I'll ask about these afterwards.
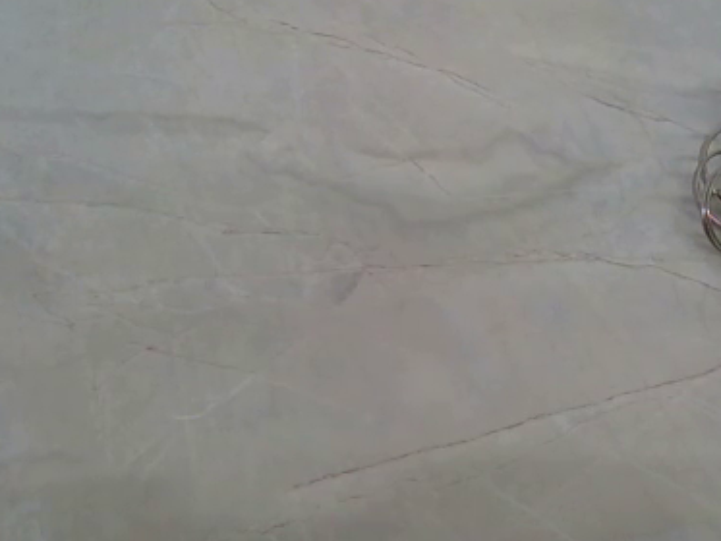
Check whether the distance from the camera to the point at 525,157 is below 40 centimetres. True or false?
true
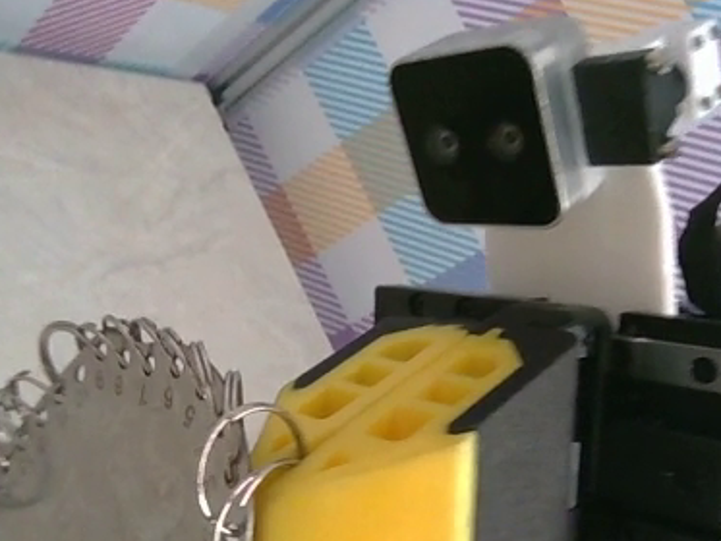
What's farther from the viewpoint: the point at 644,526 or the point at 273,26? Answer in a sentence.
I'd go with the point at 273,26.
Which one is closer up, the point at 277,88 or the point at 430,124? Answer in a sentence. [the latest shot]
The point at 430,124 is nearer.
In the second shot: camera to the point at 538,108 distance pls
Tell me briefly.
Close to 16.1 centimetres.
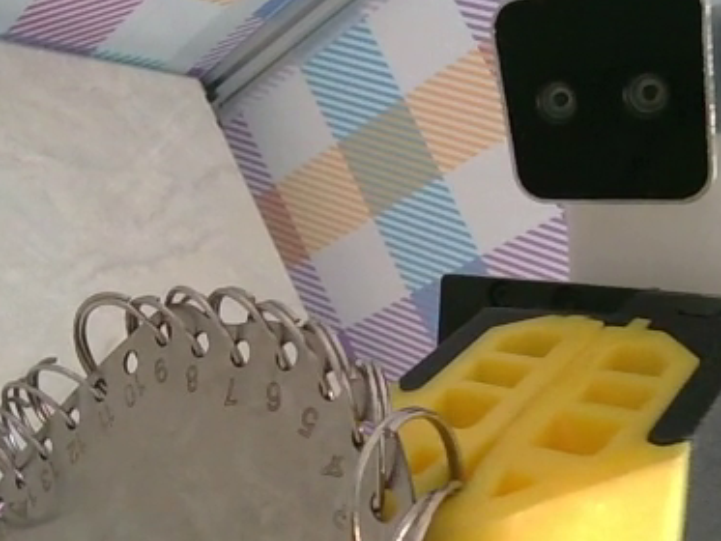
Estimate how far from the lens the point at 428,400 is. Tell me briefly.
Roughly 12.0 centimetres from the viewpoint.
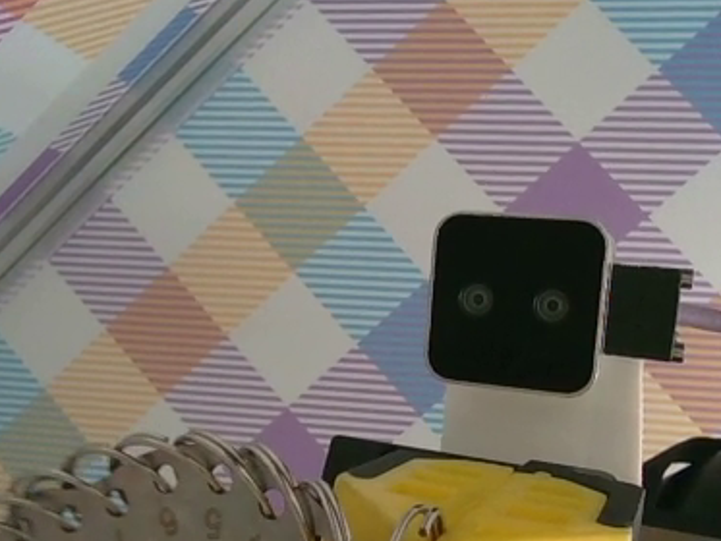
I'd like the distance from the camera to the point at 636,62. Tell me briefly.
64.8 centimetres from the camera.
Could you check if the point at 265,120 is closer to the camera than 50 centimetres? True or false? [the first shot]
true
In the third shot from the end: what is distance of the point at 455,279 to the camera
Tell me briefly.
Somewhere near 77.8 centimetres.
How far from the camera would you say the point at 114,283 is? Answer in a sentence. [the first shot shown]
The depth is 18.4 centimetres.
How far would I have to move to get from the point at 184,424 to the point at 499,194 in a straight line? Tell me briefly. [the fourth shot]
36.3 centimetres or so.
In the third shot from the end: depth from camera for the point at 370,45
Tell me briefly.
79.8 centimetres from the camera.
